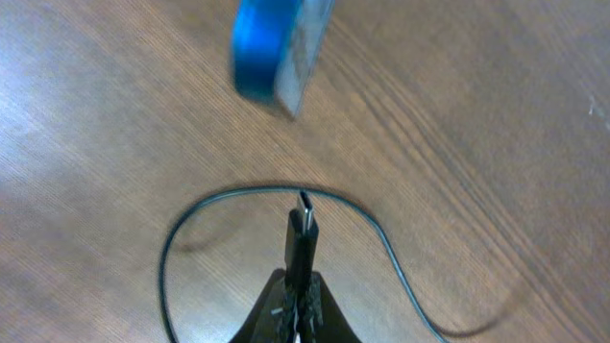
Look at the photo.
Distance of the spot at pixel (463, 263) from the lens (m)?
About 0.268 m
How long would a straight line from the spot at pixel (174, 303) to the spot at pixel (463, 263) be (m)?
About 0.235 m
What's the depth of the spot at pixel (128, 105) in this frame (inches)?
About 8.4 in
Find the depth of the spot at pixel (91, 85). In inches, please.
About 8.2 in
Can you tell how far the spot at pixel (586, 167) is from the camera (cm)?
About 29.3 cm
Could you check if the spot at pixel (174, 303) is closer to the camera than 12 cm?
No
